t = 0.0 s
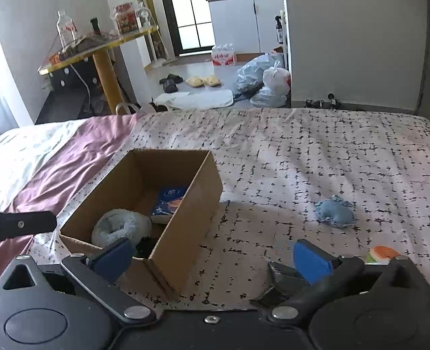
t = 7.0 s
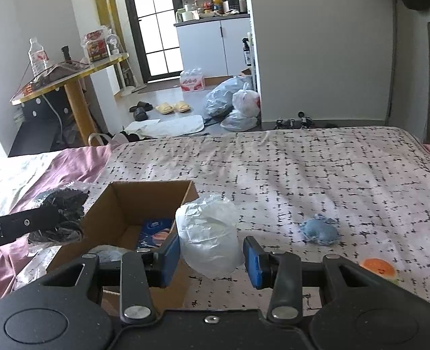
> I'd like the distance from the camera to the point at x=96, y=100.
1.615 m.
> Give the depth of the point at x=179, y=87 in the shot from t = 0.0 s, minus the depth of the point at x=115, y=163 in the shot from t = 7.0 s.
1.522 m.
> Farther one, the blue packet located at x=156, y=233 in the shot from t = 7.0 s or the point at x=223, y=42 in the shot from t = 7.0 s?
The point at x=223, y=42 in the shot from t = 7.0 s.
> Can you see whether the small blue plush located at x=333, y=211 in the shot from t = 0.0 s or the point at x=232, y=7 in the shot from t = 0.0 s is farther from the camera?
The point at x=232, y=7 in the shot from t = 0.0 s.
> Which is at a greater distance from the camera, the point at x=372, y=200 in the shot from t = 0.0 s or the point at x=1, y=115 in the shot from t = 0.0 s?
The point at x=1, y=115 in the shot from t = 0.0 s.
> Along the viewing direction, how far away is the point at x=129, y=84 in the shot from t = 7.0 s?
3.118 m.
